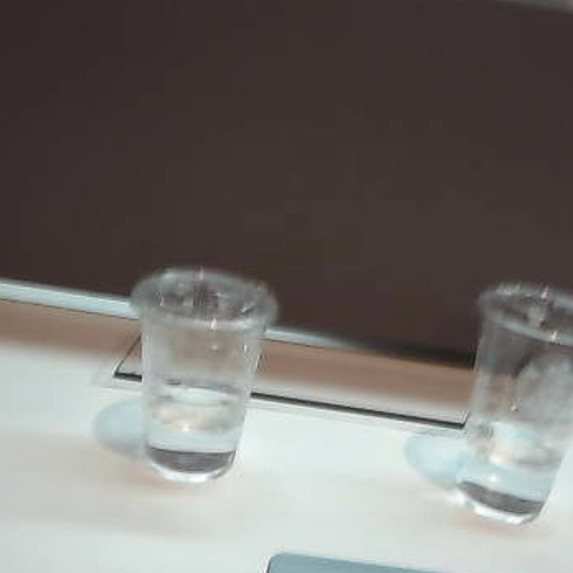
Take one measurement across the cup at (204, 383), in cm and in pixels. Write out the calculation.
Real span ≈ 14.4 cm
Edges: (204, 269), (204, 479)
Span in the image = 479 - 269 = 210 px
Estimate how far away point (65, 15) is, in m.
0.645
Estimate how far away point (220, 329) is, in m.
0.462
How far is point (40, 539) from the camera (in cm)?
43.7
